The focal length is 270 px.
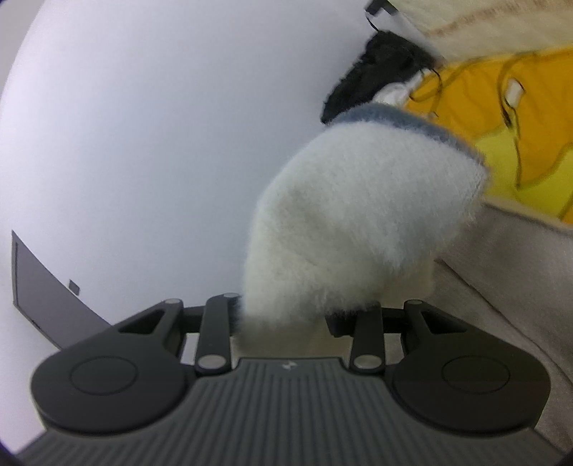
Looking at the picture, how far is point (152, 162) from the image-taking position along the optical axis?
1050 mm

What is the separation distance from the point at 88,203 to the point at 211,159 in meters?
0.743

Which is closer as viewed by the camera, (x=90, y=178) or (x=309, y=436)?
(x=309, y=436)

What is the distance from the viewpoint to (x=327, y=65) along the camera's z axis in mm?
956

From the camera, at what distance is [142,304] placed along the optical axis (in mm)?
1307

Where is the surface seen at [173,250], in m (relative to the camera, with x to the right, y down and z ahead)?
(-0.588, 0.104, 1.202)

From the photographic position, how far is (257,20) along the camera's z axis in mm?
861

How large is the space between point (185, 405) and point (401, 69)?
3.125 ft

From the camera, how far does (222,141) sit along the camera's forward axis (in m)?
1.046

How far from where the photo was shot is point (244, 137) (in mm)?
1046

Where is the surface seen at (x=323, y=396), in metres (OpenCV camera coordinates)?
(0.006, 0.035, 0.047)

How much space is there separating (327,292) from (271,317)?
0.024 meters

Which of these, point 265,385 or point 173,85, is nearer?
point 265,385

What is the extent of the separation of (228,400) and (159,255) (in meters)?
1.338

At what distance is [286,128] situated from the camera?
1.045 meters

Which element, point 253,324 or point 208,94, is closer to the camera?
point 253,324

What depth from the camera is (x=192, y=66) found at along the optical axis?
3.001ft
